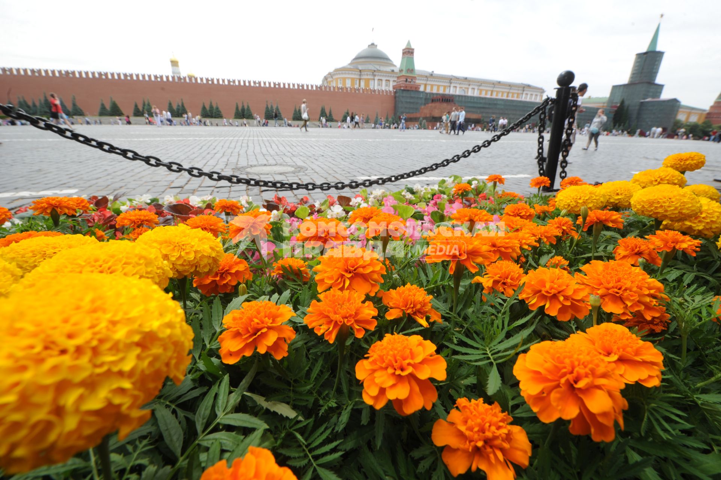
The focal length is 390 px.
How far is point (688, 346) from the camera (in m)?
1.12
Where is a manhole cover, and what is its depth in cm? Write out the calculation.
Pixel: (272, 169)
Edges: (241, 168), (304, 168)
Size in pixels = 304 - 241 = 63 px
True size ≈ 67.9 cm
Distance from the camera = focal length × true size / size in pixels = 390 × 67.9 / 63 = 420.3 cm
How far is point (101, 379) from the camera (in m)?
0.70
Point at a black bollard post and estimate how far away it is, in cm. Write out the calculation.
Pixel: (557, 124)
Edges: (547, 191), (567, 70)
Size in pixels = √((567 - 547)² + (191 - 70)²) = 123 px
True size ≈ 85.1 cm
Distance from the camera = focal length × true size / size in pixels = 390 × 85.1 / 123 = 269.8 cm
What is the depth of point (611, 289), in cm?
104.2
